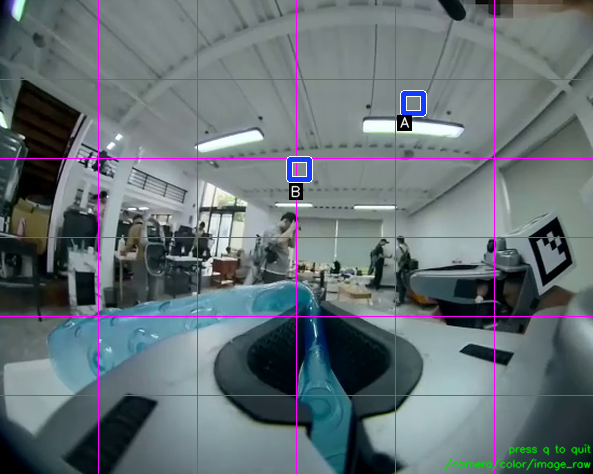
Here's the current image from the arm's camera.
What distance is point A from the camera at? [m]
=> 1.21
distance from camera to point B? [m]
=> 3.22
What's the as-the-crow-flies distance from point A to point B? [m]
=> 2.38
